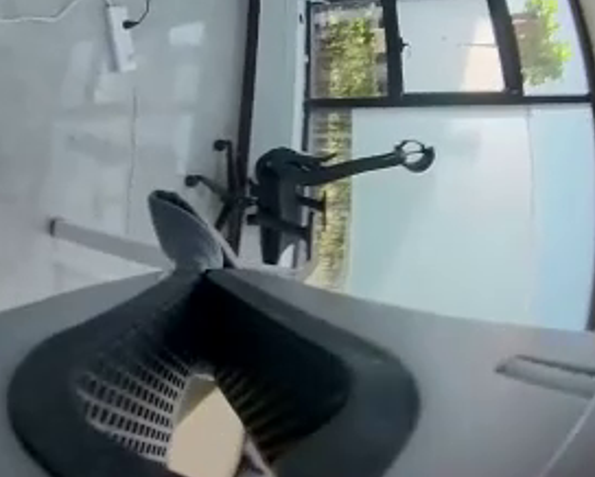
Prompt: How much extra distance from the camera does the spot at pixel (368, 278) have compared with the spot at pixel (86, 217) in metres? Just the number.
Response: 1.48

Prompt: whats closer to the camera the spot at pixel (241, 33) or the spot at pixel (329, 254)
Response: spot at pixel (241, 33)

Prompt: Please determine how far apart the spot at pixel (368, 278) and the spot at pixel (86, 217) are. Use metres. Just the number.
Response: 1.90

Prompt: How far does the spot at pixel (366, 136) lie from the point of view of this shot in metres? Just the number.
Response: 2.30

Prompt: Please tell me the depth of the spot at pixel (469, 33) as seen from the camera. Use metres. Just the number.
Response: 2.05

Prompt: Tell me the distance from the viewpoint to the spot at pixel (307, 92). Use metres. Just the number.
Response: 2.27

